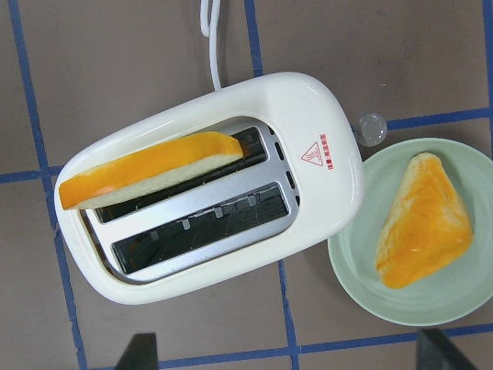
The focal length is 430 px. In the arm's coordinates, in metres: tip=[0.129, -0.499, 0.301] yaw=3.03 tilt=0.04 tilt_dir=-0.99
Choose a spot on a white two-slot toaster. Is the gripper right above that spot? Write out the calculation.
White two-slot toaster: pixel (324, 195)
Going straight down, the gripper lands at: (275, 250)
Offset right in the picture ≈ 0.035 m
Offset up in the picture ≈ 0.039 m
Picture right, in the arm's axes = (cos(yaw), sin(yaw)) = (cos(3.03), sin(3.03)) = (-0.994, 0.111)
Picture up, in the arm's axes = (-sin(yaw), cos(yaw)) = (-0.111, -0.994)
Move = offset right × picture right + offset up × picture up = 0.035 × (-0.994, 0.111) + 0.039 × (-0.111, -0.994) = (-0.039, -0.035) m
Goal = tip + move = (0.129, -0.499) + (-0.039, -0.035) = (0.090, -0.534) m
Length of the move = √((-0.039)² + (-0.035)²) = 0.052 m
Lined up (within 0.02 m)? 0.052 ≥ 0.02, so no
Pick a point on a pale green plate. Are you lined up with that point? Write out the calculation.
Pale green plate: pixel (489, 296)
Going straight down, the gripper lands at: (275, 250)
Offset right in the picture ≈ 0.227 m
Offset up in the picture ≈ -0.086 m
Picture right, in the arm's axes = (cos(yaw), sin(yaw)) = (cos(3.03), sin(3.03)) = (-0.994, 0.111)
Picture up, in the arm's axes = (-sin(yaw), cos(yaw)) = (-0.111, -0.994)
Move = offset right × picture right + offset up × picture up = 0.227 × (-0.994, 0.111) + (-0.086) × (-0.111, -0.994) = (-0.216, 0.111) m
Goal = tip + move = (0.129, -0.499) + (-0.216, 0.111) = (-0.087, -0.388) m
Length of the move = √((-0.216)² + 0.111²) = 0.243 m
Lined up (within 0.02 m)? 0.243 ≥ 0.02, so no
